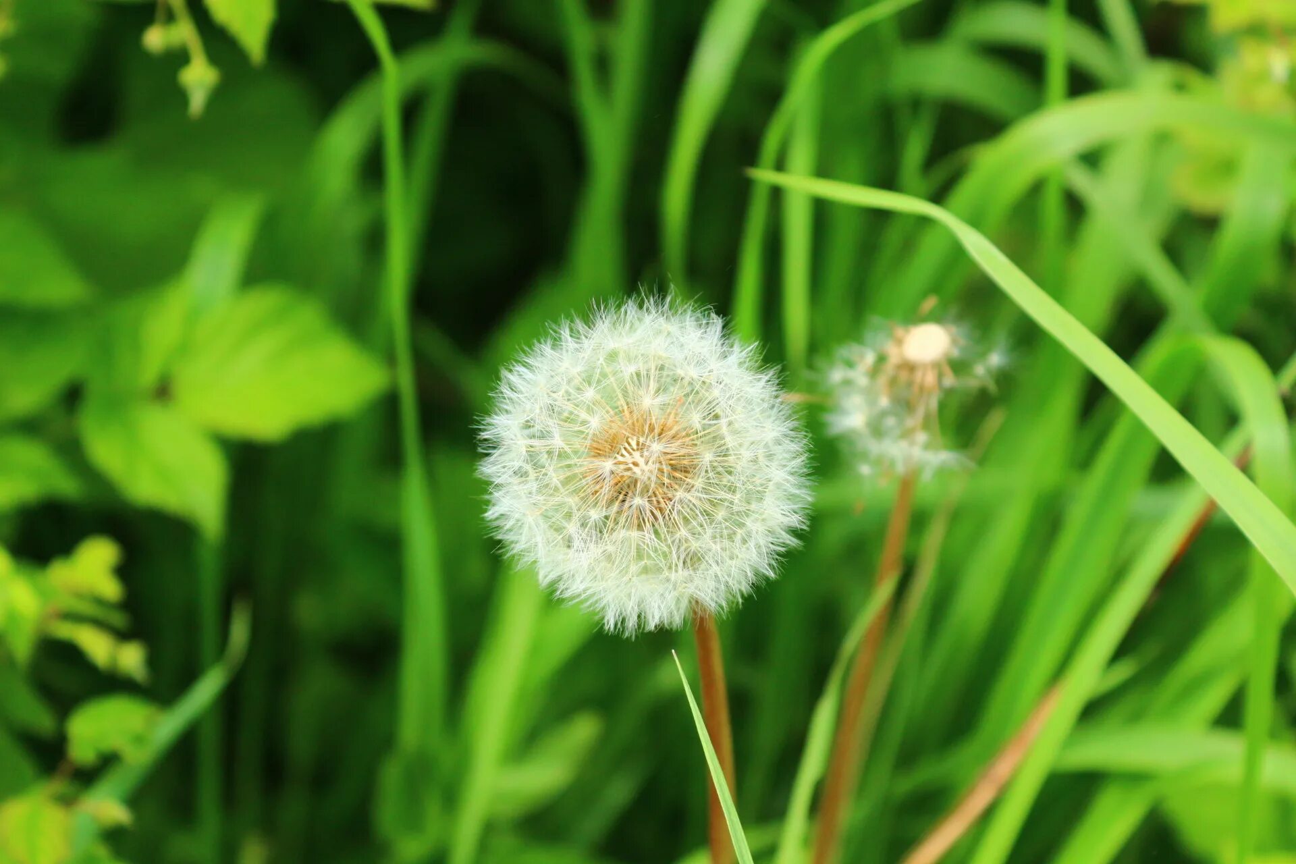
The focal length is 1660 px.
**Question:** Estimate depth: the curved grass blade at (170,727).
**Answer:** Approximately 271 millimetres.

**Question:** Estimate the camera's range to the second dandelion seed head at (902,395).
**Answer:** 254 millimetres, roughly.

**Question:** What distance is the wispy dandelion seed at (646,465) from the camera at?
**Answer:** Somewhere near 210 millimetres.

